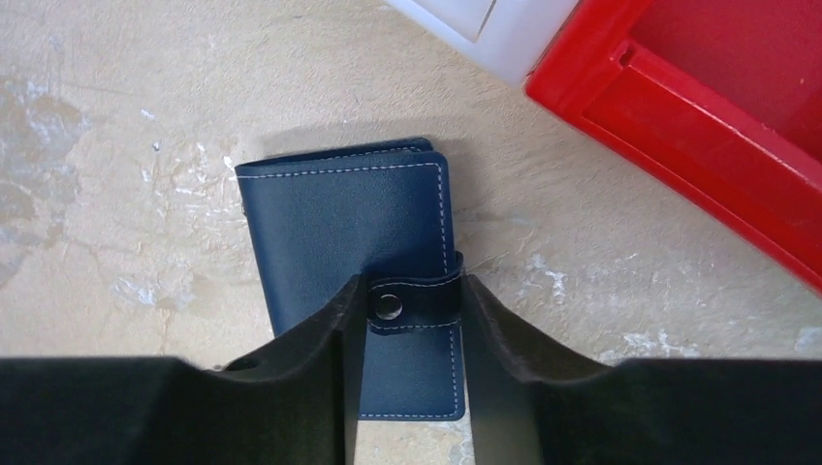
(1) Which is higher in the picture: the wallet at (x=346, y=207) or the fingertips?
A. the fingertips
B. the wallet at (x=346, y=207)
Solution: B. the wallet at (x=346, y=207)
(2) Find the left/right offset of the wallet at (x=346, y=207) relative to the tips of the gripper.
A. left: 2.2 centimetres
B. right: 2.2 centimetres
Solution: A. left: 2.2 centimetres
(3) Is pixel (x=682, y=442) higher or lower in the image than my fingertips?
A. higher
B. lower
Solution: B. lower
